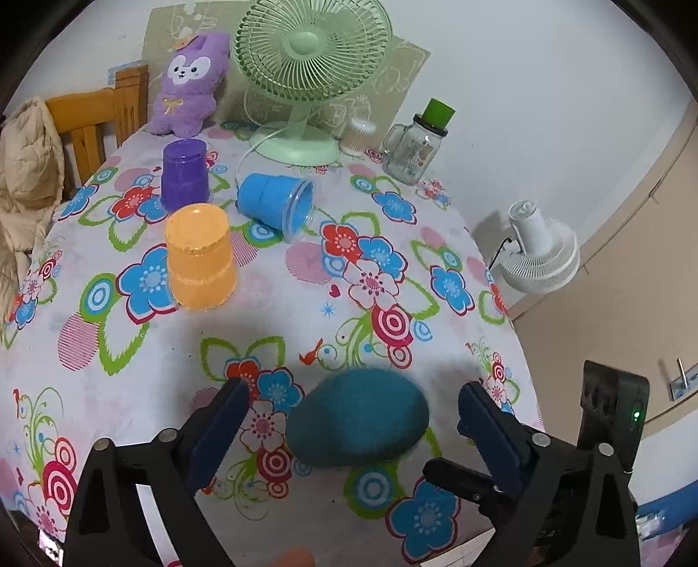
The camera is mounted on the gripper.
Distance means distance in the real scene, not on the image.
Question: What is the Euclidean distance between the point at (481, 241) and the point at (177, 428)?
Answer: Around 100.5 centimetres.

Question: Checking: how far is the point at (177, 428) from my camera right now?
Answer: Around 16.1 centimetres.

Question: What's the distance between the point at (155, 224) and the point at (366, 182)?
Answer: Around 35.3 centimetres.

